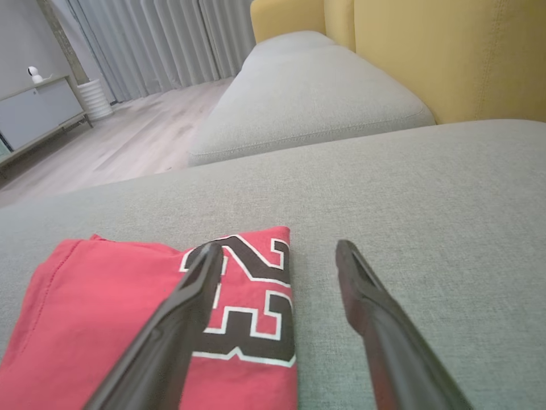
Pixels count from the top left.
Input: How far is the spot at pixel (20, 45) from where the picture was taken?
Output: 253.4 centimetres.
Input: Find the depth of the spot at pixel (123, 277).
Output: 20.3 centimetres.
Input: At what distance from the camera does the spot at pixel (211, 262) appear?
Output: 9.6 centimetres.
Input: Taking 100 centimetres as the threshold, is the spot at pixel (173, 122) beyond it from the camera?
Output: Yes.
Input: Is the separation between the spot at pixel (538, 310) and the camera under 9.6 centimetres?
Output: No.
